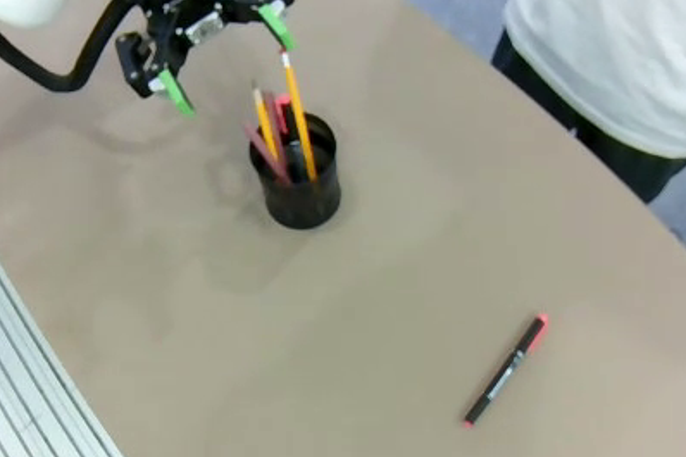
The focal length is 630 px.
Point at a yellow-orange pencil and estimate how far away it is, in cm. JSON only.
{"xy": [304, 137], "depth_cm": 58.2}
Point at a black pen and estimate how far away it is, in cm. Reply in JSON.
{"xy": [533, 335], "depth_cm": 58.0}
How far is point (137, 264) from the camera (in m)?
0.665
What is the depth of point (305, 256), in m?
0.645
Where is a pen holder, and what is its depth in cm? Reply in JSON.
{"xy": [299, 202], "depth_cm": 59.9}
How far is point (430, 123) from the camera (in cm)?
67.5
